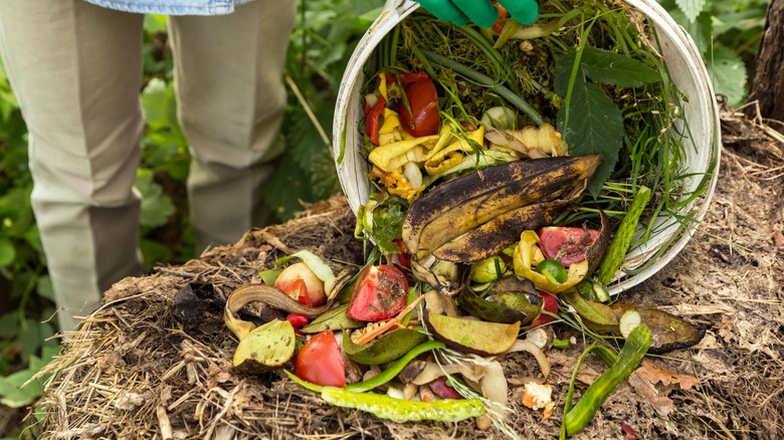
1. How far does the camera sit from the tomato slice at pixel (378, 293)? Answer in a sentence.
The tomato slice at pixel (378, 293) sits about 85.4 cm away.
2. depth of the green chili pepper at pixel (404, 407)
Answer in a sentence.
It's roughly 78.0 cm from the lens.
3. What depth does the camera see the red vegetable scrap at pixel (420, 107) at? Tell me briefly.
Roughly 91.0 cm from the viewpoint.
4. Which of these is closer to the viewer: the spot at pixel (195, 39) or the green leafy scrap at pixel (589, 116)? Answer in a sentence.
That would be the green leafy scrap at pixel (589, 116).
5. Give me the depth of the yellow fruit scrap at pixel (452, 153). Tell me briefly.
About 90.1 cm from the camera.
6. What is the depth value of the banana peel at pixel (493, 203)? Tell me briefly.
87.9 cm.
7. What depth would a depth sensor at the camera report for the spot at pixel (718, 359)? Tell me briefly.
Somewhere near 86.2 cm.
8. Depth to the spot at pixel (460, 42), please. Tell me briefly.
Around 91.6 cm.
